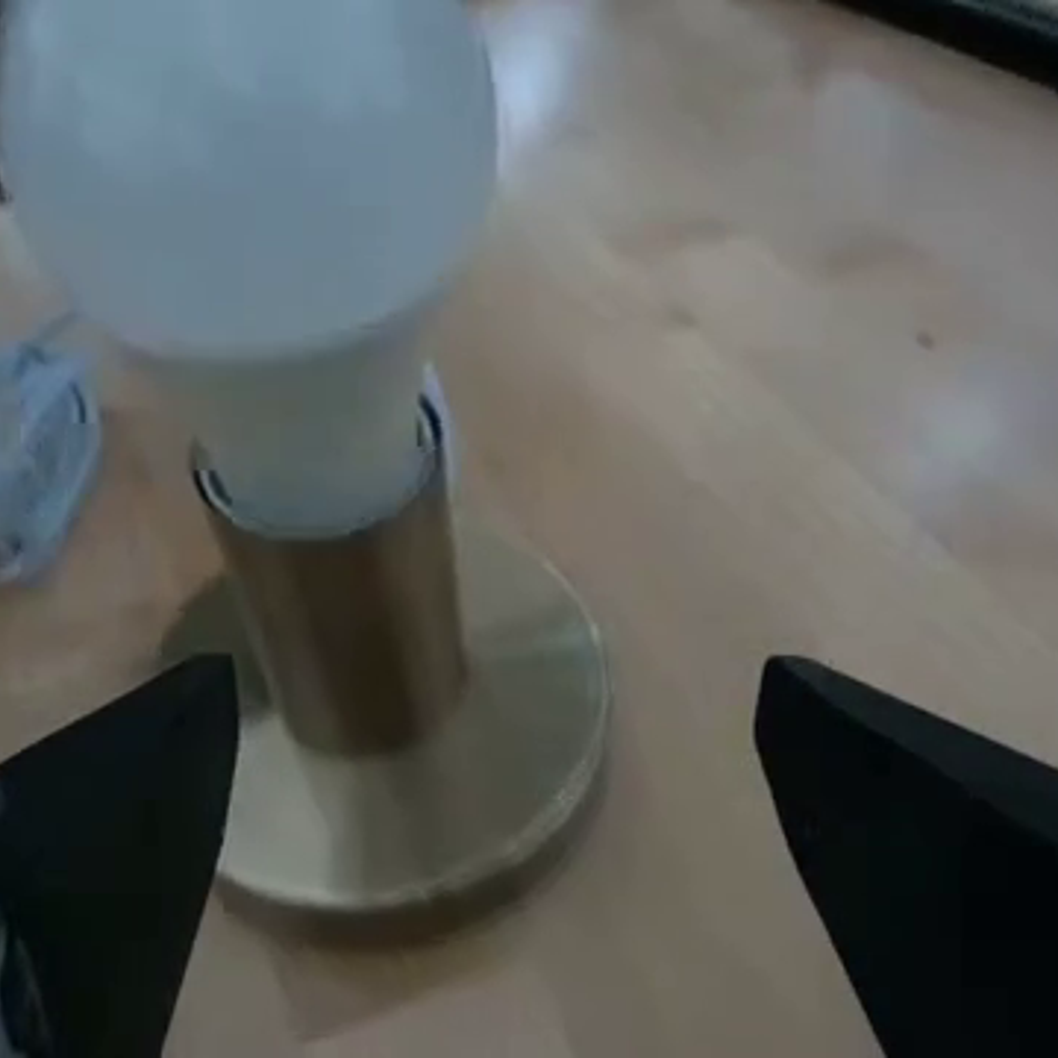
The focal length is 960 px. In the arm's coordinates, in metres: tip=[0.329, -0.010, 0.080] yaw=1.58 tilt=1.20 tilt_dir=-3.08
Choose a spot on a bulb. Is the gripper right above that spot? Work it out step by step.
Bulb: pixel (251, 136)
Spot straight below the gripper: (526, 992)
Gap right in the image ~ -0.021 m
Gap up in the image ~ 0.034 m
Image right, in the arm's axes = (cos(yaw), sin(yaw)) = (cos(1.58), sin(1.58)) = (-0.009, 1.000)
Image up, in the arm's axes = (-sin(yaw), cos(yaw)) = (-1.000, -0.009)
Move = gap right * image right + gap up * image up = -0.021 * (-0.009, 1.000) + 0.034 * (-1.000, -0.009) = (-0.034, -0.021) m
New position = tip + move = (0.329, -0.010) + (-0.034, -0.021) = (0.295, -0.031) m
Length of the move = sqrt((-0.034)**2 + (-0.021)**2) = 0.040 m
Lined up (within 0.02 m)? 0.040 >= 0.02, so no
